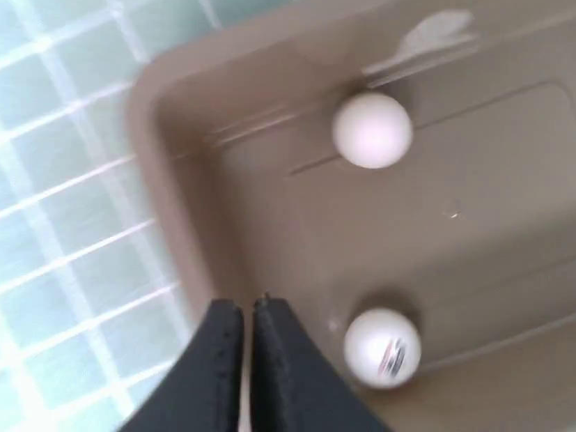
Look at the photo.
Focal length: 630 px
Q: Depth reading at the plain ball at [373, 124]? Round it.
A: Around 33 centimeters.
Q: Set the gripper width for the plain ball at [373, 124]: how wide is it? Round it.
A: Around 4 centimeters.
